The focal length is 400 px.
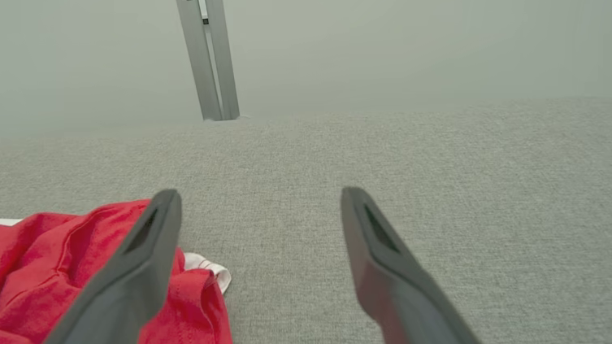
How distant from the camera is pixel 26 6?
2.158ft

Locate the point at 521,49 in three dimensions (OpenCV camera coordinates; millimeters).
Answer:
(355, -205, 719)

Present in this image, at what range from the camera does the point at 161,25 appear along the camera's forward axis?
26.93 inches

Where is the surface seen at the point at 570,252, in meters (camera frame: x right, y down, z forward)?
(0.156, 0.048, 0.260)

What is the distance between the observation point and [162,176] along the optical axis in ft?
1.139

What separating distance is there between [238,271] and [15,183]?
268 mm

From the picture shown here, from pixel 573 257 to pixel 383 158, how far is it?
14.8 cm

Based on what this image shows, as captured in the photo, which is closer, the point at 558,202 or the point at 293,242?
the point at 293,242

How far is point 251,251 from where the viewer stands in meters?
0.263

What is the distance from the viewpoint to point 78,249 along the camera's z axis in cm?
22.9

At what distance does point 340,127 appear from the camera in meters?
0.426

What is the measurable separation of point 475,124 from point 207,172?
10.32 inches

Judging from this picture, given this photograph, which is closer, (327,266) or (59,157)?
(327,266)

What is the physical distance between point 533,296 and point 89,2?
0.755 meters

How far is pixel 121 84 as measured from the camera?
2.429 feet

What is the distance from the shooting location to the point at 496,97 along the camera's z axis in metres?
0.764

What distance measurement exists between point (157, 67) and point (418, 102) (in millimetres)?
487

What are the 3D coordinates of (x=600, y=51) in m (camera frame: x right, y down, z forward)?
(0.483, -0.199, 0.724)

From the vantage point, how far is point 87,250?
23.2 centimetres

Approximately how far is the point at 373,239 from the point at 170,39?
70.7cm

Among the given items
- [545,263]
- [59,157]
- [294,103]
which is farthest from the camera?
[294,103]

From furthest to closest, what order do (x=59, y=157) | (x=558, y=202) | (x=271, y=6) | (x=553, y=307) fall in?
(x=271, y=6), (x=59, y=157), (x=558, y=202), (x=553, y=307)

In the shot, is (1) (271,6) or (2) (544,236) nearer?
(2) (544,236)
